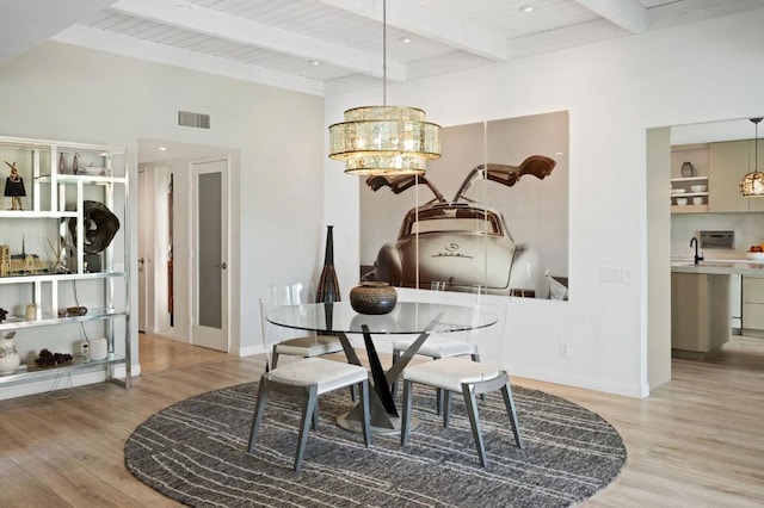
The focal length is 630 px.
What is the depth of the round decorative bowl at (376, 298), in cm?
404.7
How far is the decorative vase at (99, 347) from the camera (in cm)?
502.0
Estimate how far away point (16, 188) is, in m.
4.605
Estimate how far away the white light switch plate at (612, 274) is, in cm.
495.9
